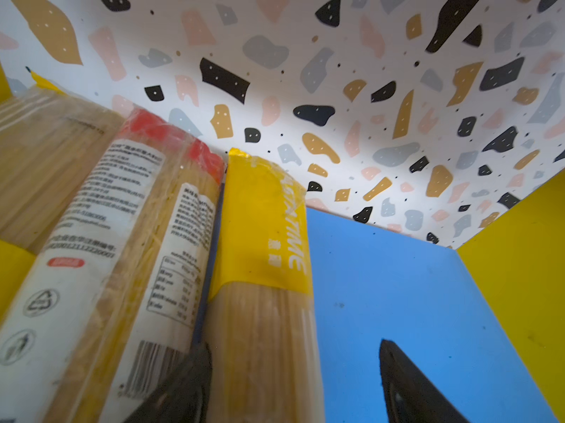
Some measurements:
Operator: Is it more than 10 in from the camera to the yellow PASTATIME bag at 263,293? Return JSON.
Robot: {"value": false}
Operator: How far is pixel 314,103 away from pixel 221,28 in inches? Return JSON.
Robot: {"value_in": 4.6}
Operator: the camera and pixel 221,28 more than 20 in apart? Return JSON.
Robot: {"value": false}
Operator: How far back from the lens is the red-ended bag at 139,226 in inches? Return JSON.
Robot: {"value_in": 5.6}
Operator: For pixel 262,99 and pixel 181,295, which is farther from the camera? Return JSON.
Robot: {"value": "pixel 262,99"}
